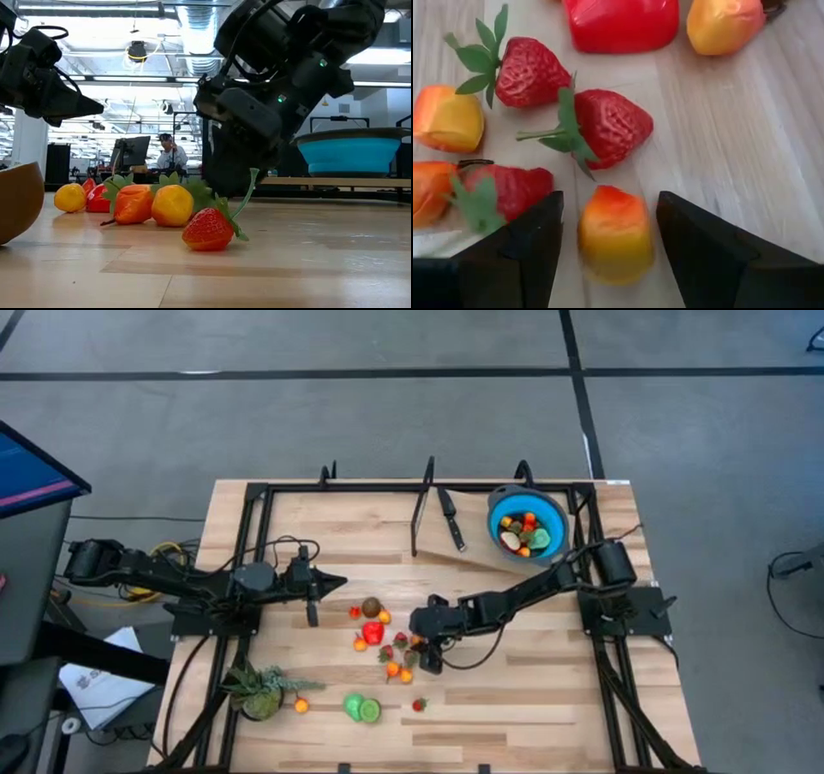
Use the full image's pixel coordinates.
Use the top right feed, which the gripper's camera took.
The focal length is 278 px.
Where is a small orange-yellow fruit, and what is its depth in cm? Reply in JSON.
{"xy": [615, 233], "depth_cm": 8.7}
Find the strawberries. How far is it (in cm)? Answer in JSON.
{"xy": [602, 127], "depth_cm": 9.7}
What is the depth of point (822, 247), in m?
0.097
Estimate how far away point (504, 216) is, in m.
0.095
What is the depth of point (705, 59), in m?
0.127
